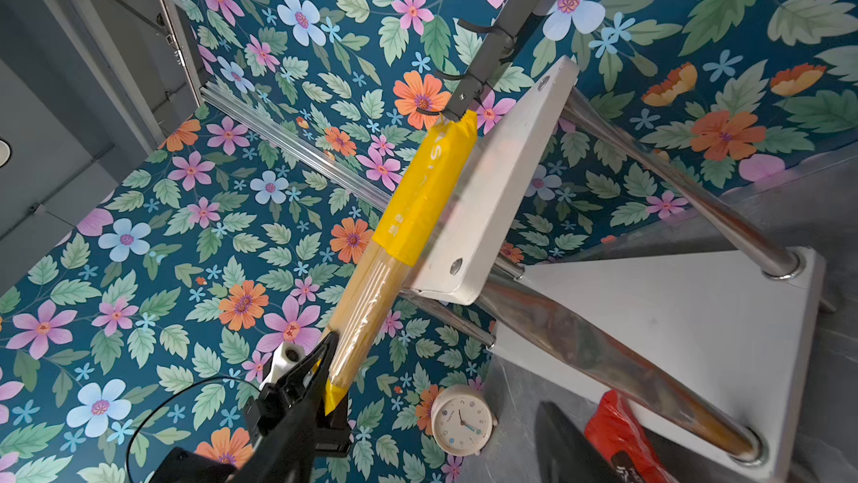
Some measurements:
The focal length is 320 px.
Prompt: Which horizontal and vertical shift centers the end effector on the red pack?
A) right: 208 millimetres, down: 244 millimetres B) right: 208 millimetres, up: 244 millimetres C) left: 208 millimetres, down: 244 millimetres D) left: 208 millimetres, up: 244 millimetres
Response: A

